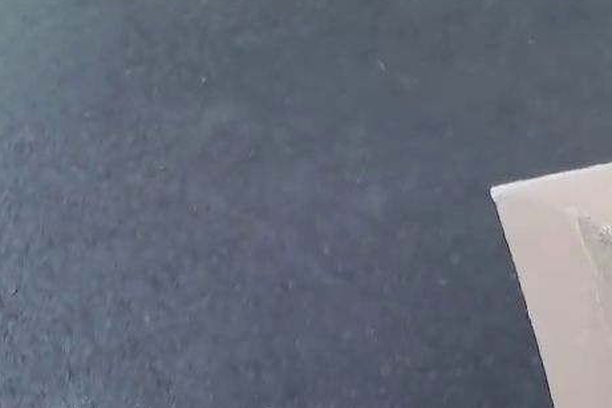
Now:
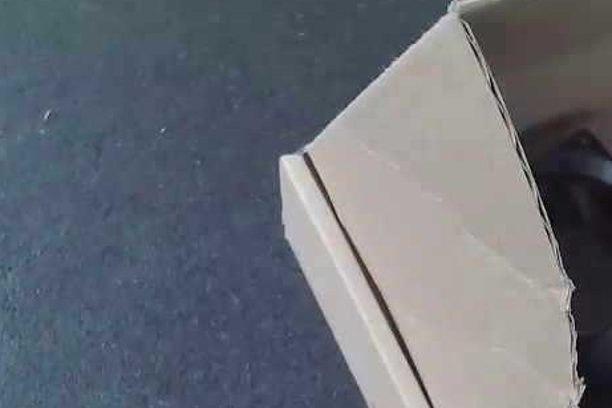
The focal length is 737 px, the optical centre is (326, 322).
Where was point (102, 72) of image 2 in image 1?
[339, 375]
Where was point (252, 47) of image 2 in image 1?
[508, 381]
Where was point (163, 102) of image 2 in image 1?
out of view
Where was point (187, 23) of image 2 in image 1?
[441, 333]
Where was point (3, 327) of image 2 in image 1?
out of view
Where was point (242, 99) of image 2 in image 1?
out of view
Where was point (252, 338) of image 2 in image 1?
out of view
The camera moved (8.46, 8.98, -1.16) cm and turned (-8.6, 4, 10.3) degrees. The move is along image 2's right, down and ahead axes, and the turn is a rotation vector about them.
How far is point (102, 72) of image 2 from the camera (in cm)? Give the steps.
Same point in image 1: (339, 375)
Lens distortion: too large to triangulate
Depth ≈ 29.7 cm
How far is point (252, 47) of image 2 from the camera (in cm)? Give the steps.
Same point in image 1: (508, 381)
Lens distortion: too large to triangulate
Depth ≈ 30.2 cm
